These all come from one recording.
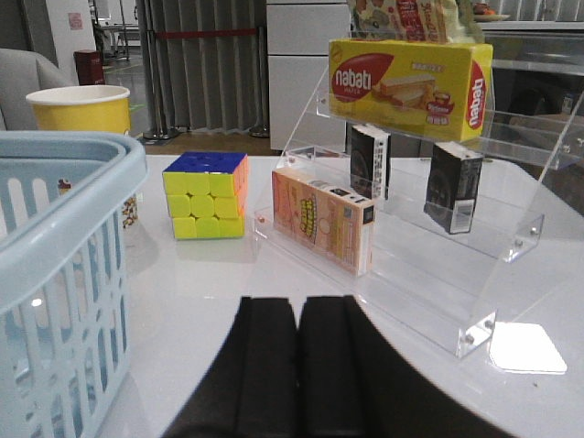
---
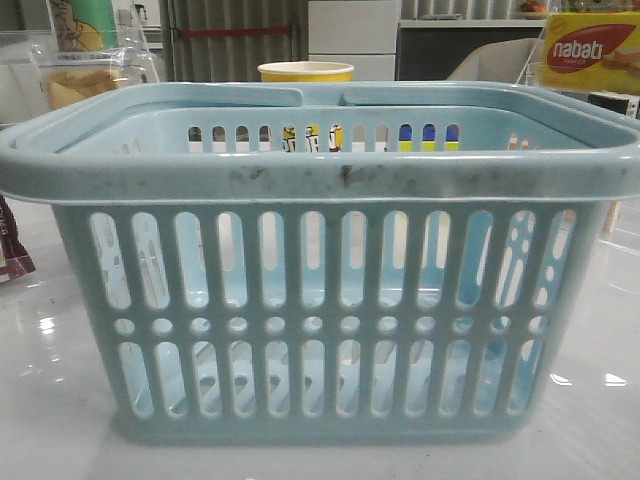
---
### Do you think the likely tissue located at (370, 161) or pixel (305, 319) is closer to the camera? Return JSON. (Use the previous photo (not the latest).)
{"estimate": "pixel (305, 319)"}

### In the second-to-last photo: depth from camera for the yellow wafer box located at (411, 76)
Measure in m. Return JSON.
{"estimate_m": 0.475}

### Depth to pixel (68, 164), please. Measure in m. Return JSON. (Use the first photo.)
{"estimate_m": 0.334}

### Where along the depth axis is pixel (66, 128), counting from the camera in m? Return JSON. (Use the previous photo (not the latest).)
{"estimate_m": 0.526}

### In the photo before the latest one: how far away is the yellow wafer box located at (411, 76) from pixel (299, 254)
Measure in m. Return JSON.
{"estimate_m": 0.237}

